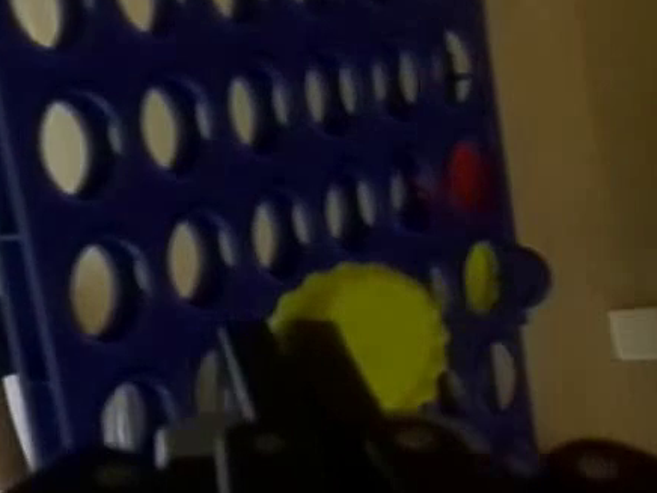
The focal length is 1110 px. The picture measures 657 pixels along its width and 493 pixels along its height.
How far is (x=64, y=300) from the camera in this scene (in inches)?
9.67

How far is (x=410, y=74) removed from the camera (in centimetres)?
35.8

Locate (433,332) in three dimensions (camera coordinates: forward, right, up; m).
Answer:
(0.178, 0.015, -0.013)

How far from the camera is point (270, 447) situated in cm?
12.6

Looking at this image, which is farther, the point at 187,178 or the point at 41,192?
the point at 187,178

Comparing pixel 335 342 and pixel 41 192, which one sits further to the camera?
pixel 41 192

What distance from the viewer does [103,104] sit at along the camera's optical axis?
25.6cm

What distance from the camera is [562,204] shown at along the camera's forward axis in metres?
0.434

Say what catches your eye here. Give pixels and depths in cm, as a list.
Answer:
- held token (388, 330): 17.4 cm
- grid (110, 65): 25.8 cm

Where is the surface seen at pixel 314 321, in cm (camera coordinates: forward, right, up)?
(16.6, -0.2, -1.1)

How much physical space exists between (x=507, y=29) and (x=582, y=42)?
0.029 meters

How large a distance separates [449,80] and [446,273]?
63mm

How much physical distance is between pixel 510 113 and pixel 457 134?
71 mm

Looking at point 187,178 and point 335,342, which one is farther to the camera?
point 187,178

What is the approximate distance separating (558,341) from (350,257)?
146mm

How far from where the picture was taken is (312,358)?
6.04 inches

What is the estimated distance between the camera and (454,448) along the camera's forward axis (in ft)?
0.431

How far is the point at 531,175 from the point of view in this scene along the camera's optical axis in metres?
0.439
